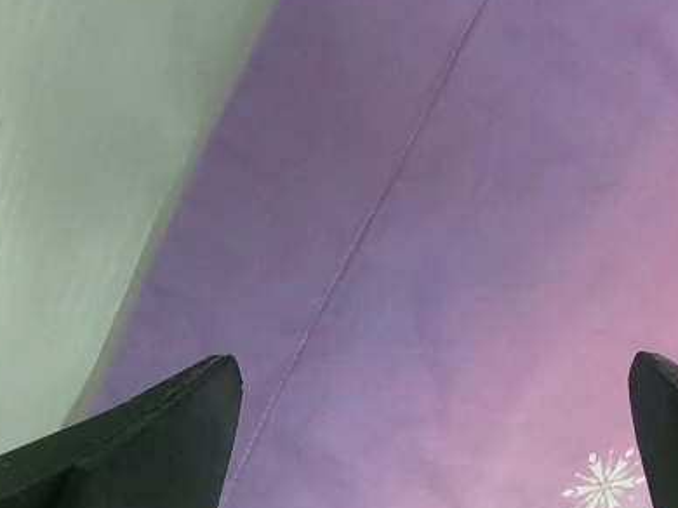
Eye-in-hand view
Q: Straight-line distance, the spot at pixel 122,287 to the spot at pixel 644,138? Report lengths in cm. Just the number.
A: 15.9
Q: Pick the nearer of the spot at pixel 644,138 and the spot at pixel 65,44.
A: spot at pixel 65,44
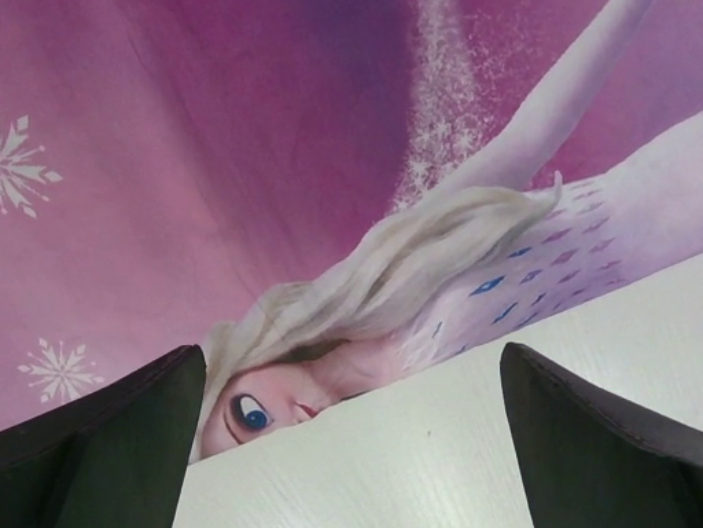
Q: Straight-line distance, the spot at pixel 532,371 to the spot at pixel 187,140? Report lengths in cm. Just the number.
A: 15.0
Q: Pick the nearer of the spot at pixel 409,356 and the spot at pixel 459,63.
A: spot at pixel 459,63
